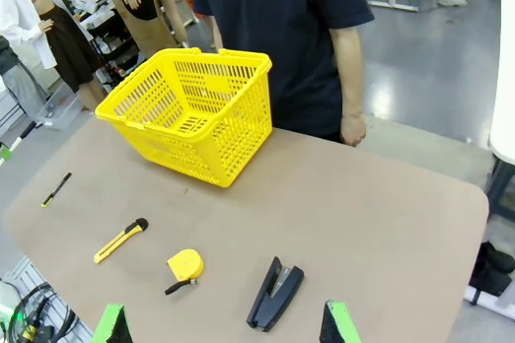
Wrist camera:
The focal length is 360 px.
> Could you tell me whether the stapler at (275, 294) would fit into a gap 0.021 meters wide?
no
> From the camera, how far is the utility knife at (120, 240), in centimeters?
It's about 74.9 centimeters away.
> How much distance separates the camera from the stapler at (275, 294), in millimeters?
About 536 millimeters from the camera.
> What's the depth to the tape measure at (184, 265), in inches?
The tape measure at (184, 265) sits about 25.1 inches away.
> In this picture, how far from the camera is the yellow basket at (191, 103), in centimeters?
The yellow basket at (191, 103) sits about 93.1 centimeters away.
